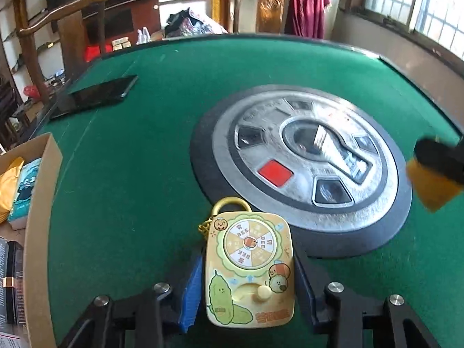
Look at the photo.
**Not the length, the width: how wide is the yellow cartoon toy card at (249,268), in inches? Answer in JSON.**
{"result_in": 1.8}

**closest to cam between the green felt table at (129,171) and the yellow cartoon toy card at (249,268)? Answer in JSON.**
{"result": "yellow cartoon toy card"}

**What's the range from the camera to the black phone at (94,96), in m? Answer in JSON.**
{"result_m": 0.235}

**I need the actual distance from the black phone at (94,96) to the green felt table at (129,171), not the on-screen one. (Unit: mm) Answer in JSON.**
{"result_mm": 193}

